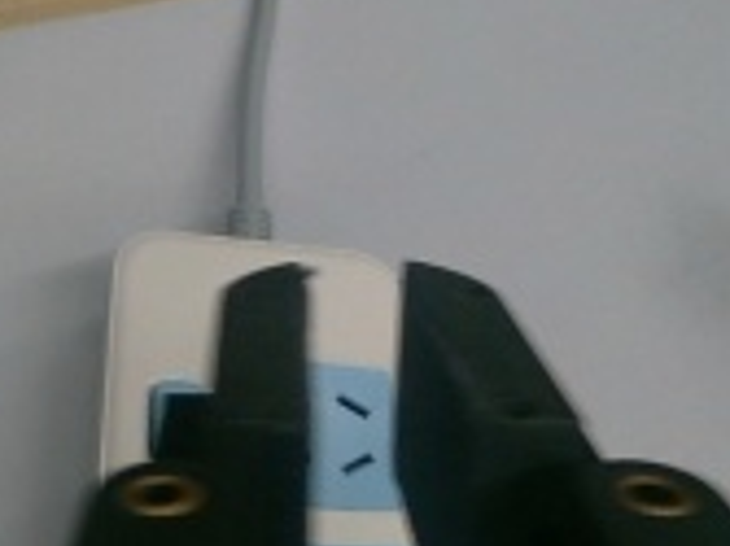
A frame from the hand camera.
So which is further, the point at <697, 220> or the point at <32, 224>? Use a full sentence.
In terms of distance to the camera, between the point at <697, 220> and the point at <32, 224> the larger belongs to the point at <697, 220>.
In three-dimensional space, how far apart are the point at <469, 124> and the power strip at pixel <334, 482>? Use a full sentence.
From the point at <469, 124> to the power strip at pixel <334, 482> it is 153 mm.
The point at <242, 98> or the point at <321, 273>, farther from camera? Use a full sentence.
Comparing how far the point at <242, 98> and the point at <321, 273> are from the camera, the farther is the point at <242, 98>.
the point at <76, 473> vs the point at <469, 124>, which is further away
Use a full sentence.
Looking at the point at <76, 473> and the point at <469, 124>, the one further back is the point at <469, 124>.
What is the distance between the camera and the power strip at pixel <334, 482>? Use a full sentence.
The depth of the power strip at pixel <334, 482> is 201 mm.
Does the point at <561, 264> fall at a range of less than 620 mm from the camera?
yes
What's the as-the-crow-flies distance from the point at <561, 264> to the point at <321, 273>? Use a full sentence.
The actual distance between the point at <561, 264> and the point at <321, 273> is close to 96 mm.
